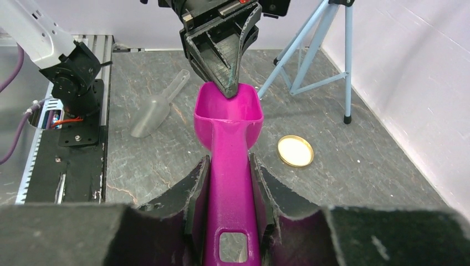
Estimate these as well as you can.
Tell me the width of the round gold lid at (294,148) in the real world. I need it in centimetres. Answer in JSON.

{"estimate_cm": 8.6}

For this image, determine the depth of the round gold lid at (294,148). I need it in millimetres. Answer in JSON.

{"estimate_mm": 562}

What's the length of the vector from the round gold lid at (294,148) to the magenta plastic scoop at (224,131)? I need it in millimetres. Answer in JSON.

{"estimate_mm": 443}

